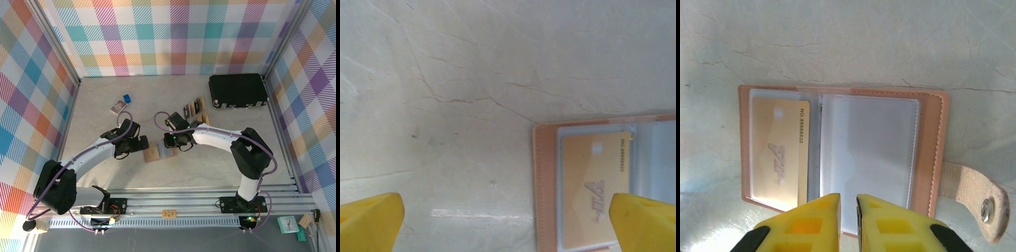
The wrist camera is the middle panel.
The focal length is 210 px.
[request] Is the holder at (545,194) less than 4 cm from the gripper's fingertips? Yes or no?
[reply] No
